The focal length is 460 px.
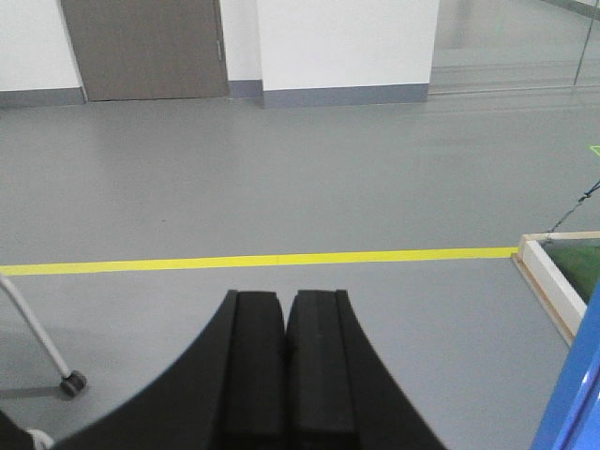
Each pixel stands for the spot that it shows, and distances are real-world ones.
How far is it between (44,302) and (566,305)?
150.0 centimetres

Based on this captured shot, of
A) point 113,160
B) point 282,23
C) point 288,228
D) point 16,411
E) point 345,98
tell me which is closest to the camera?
point 16,411

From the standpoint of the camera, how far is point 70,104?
9.828 ft

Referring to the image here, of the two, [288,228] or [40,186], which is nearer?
[288,228]

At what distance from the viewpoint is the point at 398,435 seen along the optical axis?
0.083 m

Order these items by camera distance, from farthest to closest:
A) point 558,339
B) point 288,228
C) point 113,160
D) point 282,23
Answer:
point 282,23, point 113,160, point 288,228, point 558,339

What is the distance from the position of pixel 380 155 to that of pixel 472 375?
121.5cm

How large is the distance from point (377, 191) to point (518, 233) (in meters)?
0.539

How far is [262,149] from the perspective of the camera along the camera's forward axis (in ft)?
7.513

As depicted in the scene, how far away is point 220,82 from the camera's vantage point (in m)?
2.912

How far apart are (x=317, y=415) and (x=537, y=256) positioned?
148.1cm

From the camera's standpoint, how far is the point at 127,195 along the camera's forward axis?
1.976m

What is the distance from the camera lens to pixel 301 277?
1470mm

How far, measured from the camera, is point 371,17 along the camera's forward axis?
247.9cm

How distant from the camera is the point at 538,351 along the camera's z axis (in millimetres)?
1185

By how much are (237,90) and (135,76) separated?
64.2 centimetres

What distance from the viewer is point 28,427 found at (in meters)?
1.076

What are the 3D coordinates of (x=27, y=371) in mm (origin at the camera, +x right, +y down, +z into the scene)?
(-681, 437, 1216)

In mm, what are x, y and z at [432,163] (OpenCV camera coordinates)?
(642, -183, 2072)

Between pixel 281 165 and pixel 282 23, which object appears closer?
pixel 281 165

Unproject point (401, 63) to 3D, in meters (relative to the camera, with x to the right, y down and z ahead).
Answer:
(0.633, -0.793, 2.607)

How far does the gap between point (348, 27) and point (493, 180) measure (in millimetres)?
1164

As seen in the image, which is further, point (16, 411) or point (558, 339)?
point (558, 339)
